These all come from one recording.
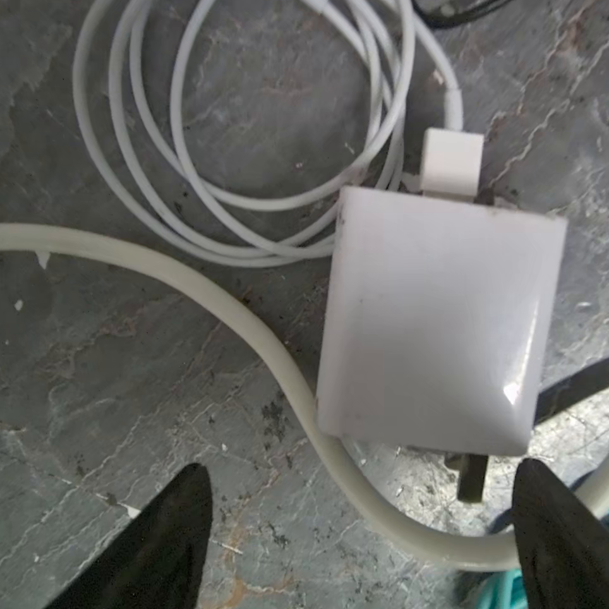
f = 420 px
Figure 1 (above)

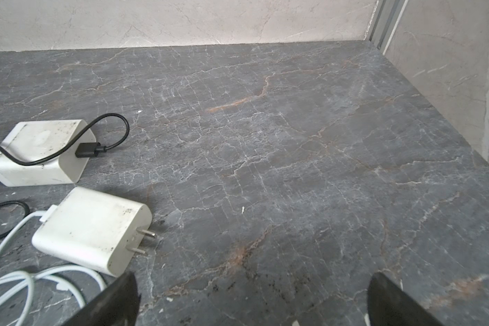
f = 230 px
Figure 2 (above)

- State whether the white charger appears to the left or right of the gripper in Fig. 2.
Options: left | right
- left
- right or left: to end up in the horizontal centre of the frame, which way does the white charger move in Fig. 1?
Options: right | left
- left
